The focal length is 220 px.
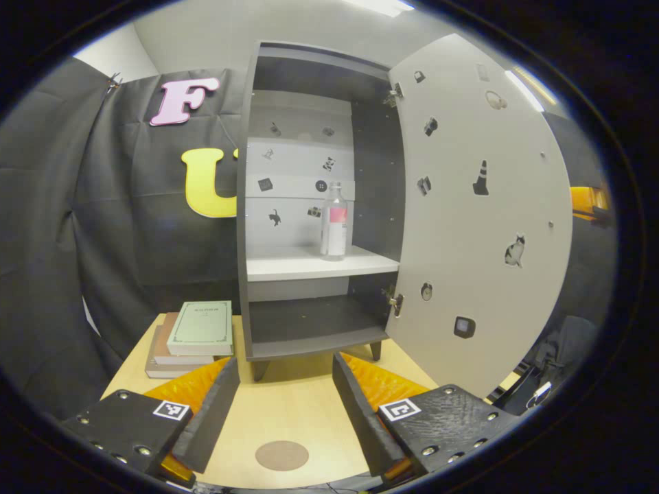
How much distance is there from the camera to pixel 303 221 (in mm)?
697

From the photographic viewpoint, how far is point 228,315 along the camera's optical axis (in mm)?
591

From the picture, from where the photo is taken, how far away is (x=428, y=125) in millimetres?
372

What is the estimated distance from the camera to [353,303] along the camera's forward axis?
71.5 centimetres

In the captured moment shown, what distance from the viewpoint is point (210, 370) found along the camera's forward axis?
105 millimetres

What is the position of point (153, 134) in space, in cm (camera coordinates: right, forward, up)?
(-69.6, 57.2, 55.8)

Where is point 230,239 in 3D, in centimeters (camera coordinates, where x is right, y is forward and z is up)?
(-36.8, 76.3, 3.2)

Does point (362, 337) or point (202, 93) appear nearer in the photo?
point (362, 337)

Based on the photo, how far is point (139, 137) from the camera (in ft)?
1.777

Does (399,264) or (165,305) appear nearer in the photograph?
(399,264)

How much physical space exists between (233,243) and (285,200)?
0.290 m

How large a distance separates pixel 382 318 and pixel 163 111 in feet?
4.105

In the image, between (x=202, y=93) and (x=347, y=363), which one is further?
(x=202, y=93)

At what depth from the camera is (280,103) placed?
1.945 ft

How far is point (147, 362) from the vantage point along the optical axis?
14.16 inches

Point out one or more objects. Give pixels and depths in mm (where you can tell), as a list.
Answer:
- pale door [479, 219]
- round brown coaster [281, 455]
- dark cabinet [242, 206]: 327 mm
- clear bottle [334, 221]

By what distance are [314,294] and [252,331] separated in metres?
0.290

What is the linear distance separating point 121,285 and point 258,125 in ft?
2.922
